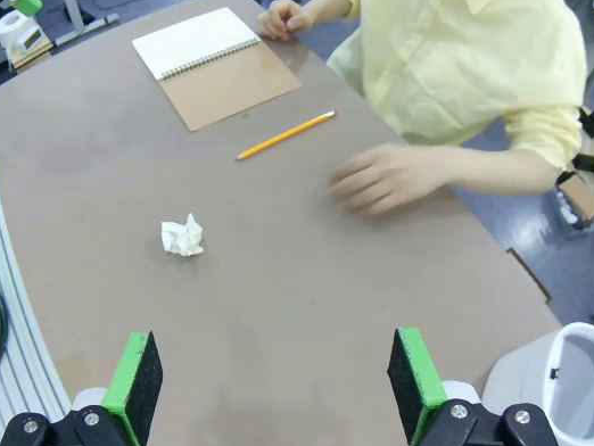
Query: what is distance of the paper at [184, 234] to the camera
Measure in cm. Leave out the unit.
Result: 50.7
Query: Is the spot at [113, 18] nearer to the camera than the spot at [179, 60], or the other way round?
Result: spot at [179, 60]
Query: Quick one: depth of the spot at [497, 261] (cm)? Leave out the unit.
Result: 54.5
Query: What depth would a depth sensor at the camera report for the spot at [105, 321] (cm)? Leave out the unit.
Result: 45.8
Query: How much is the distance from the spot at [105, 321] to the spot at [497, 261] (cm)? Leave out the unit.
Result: 53.2
